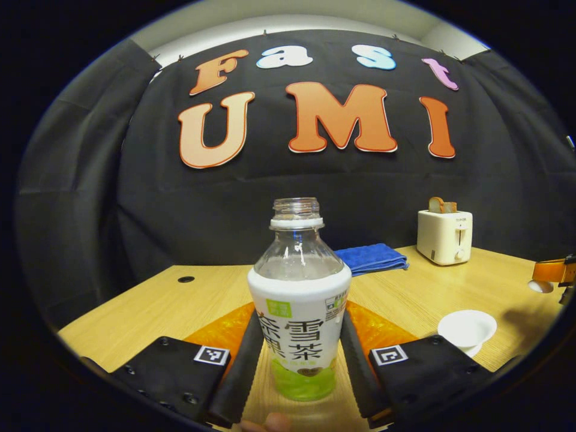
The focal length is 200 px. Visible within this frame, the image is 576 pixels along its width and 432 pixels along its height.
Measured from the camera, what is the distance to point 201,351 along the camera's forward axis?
2.46 inches

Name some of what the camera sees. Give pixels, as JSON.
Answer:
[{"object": "water bottle", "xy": [300, 300]}, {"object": "wooden table", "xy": [155, 306]}]

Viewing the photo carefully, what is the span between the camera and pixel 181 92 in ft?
1.959

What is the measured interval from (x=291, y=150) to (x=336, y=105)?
24.0 centimetres

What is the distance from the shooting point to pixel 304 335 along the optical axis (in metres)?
0.092

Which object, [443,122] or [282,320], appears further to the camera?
[443,122]

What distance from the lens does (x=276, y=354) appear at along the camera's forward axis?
0.353 feet

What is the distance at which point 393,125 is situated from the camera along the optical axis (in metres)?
0.525

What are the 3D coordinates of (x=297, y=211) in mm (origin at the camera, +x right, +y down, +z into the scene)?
(5, -3, 106)

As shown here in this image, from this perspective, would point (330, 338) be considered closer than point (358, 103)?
Yes

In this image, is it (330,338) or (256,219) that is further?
(256,219)

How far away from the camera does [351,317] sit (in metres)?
0.104

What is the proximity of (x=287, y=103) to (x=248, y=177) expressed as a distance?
0.313m

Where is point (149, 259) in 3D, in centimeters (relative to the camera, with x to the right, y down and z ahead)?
(-61.3, 21.1, 66.4)

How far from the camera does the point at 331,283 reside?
8.9 cm

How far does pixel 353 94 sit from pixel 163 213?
0.847 metres

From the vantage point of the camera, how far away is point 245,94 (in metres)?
0.546

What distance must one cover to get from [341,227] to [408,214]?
25.2 cm
